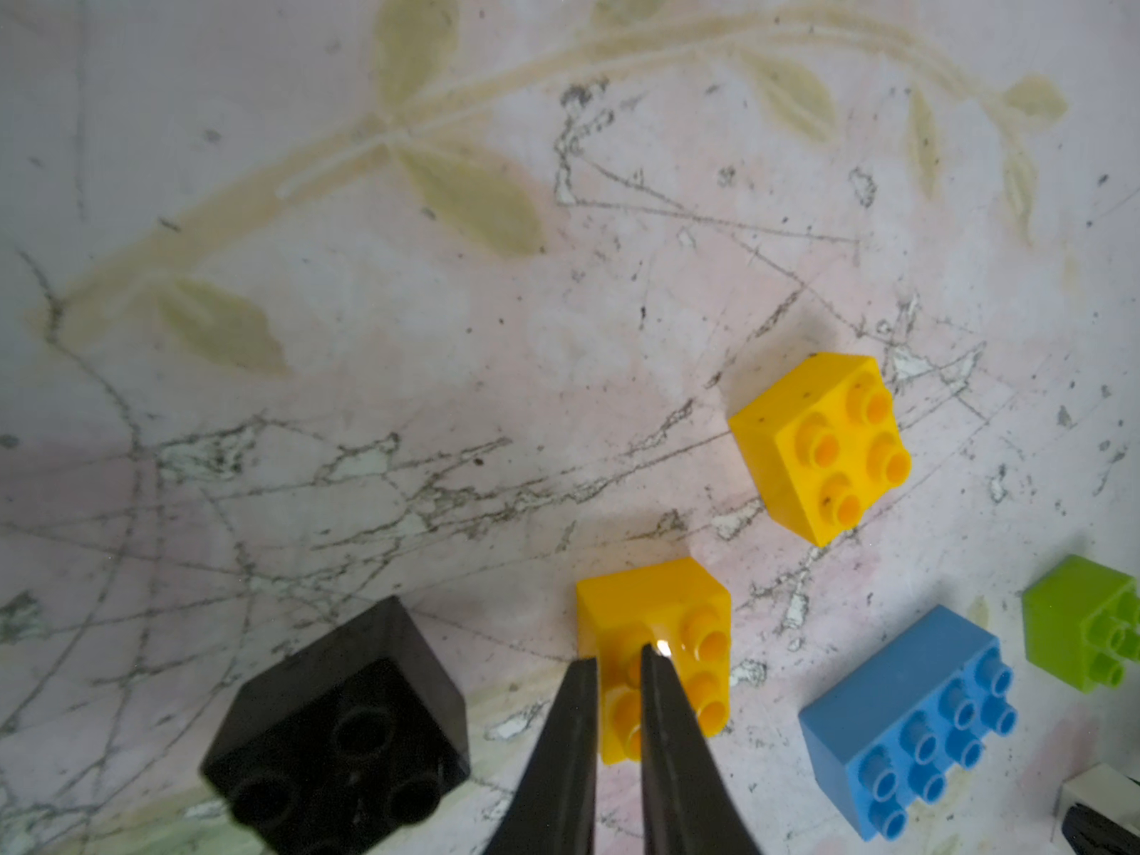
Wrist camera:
Can you estimate how long the long blue brick located at [908, 717] is?
[A] 10.9 cm
[B] 17.6 cm
[C] 6.7 cm
[D] 28.5 cm
Answer: C
Distance between the yellow brick located at [817, 434] and the long blue brick located at [908, 717] please
[A] 25.3 cm
[B] 15.4 cm
[C] 9.4 cm
[D] 41.6 cm
Answer: C
What's the range from the camera to the long blue brick located at [908, 717]?
[A] 5.7 cm
[B] 13.8 cm
[C] 21.6 cm
[D] 8.8 cm
Answer: B
